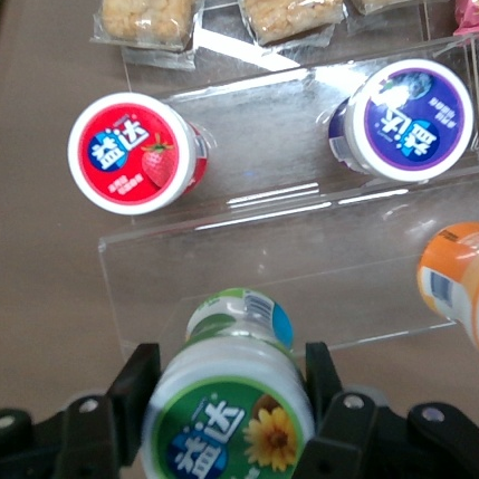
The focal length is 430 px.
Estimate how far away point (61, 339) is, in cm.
37.3
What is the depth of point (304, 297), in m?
0.220
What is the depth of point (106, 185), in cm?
19.2
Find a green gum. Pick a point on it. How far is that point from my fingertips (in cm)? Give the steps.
Where the fingertips would meet: at (235, 359), depth: about 15.5 cm
Green gum: at (227, 418), depth: about 12.6 cm
Ahead = object depth - fingertip depth = 12.6 - 15.5 = -2.9 cm
Right of the fingertips: about -0.1 cm
Down from the fingertips: about 0.7 cm
Distance = sqrt(ahead^2 + right^2 + down^2) = sqrt((-2.9)^2 + (-0.1)^2 + 0.7^2) = 3.0 cm
